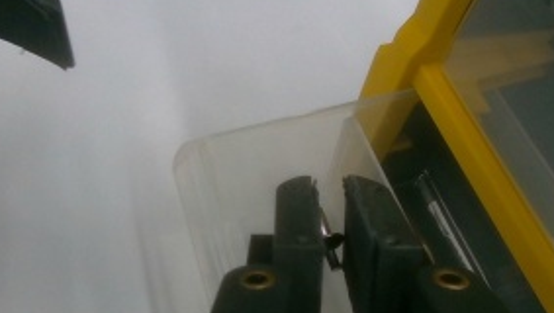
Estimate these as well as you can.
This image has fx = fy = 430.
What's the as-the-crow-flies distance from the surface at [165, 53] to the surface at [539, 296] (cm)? 29.0 centimeters
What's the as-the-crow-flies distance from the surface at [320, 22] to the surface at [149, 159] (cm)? 18.7 centimeters
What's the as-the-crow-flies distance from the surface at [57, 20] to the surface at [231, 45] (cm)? 22.3 centimeters
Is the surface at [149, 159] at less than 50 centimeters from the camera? Yes
